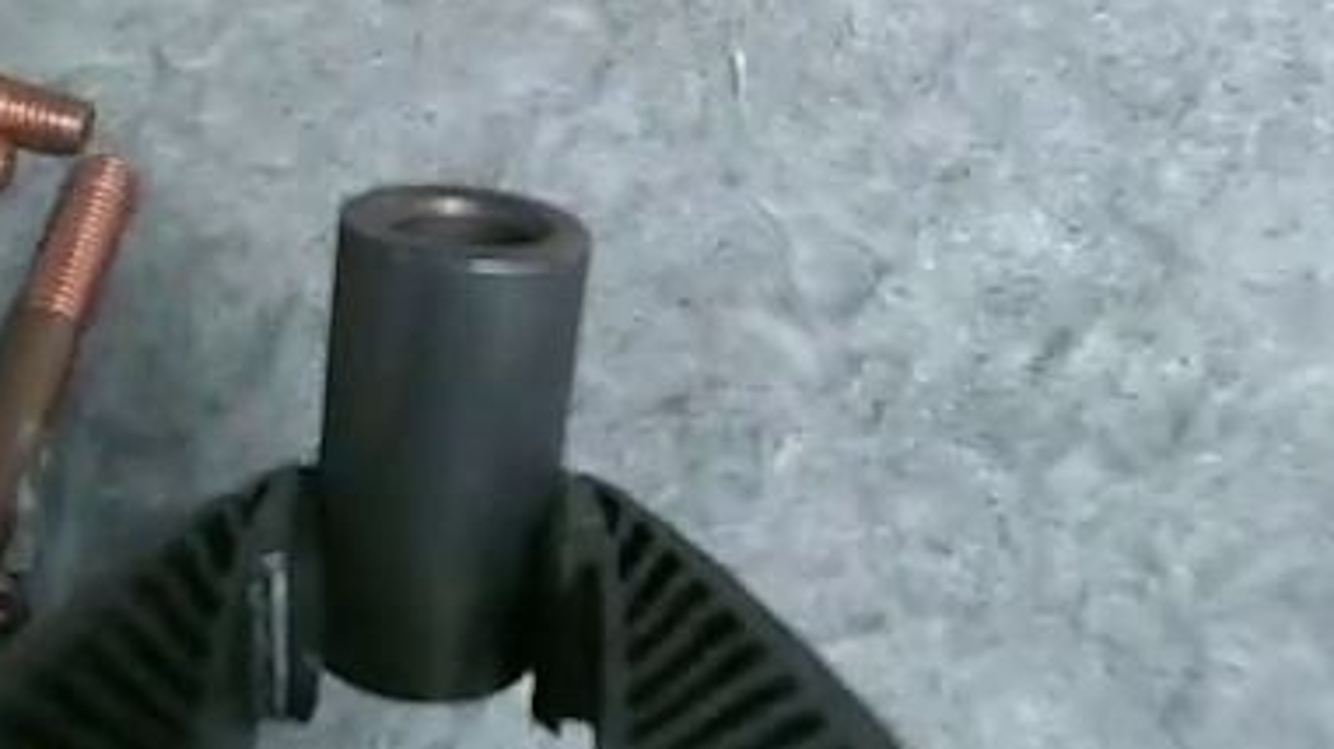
How wide is the black sleeve where the fingers would close on it, in centimeters? Return JSON.
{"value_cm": 1.8}
If you measured the black sleeve with a tape, what would you get along its longest side, in centimeters? Return JSON.
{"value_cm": 3.9}
Camera distance of the black sleeve, in centimeters? Return JSON.
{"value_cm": 11.2}
